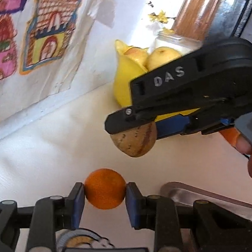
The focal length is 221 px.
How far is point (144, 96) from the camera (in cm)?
13.7
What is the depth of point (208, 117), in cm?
18.5
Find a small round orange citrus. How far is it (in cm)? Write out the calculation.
Pixel: (105, 189)
Edges: (105, 168), (105, 209)
Size in pixels = 209 - 168 = 41 px
Real size ≈ 2.9 cm
Depth = focal length * real size / size in pixels = 221 * 2.9 / 41 = 15.6 cm
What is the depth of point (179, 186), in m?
0.260
